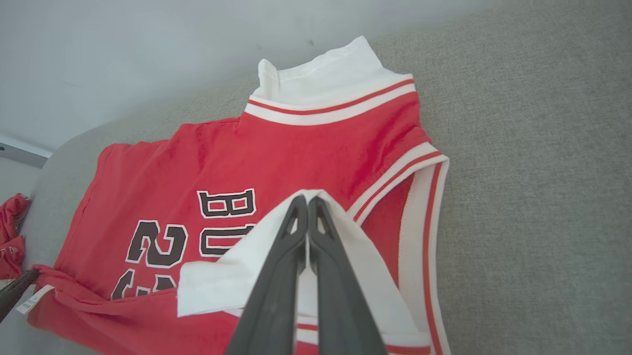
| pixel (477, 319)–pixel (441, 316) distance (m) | 0.018 |
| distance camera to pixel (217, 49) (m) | 0.421 |
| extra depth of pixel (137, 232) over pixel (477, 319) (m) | 0.114 |
